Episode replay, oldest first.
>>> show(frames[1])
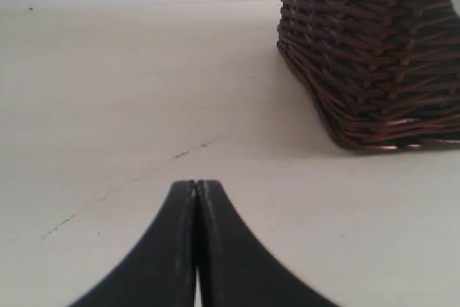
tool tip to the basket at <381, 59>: 28.0 cm
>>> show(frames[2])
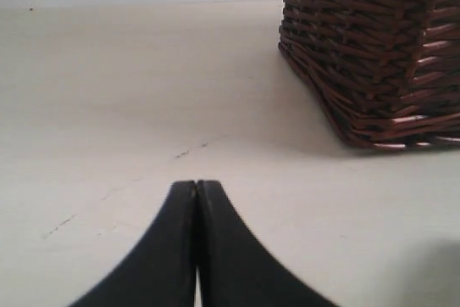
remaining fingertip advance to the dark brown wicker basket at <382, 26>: 23.7 cm
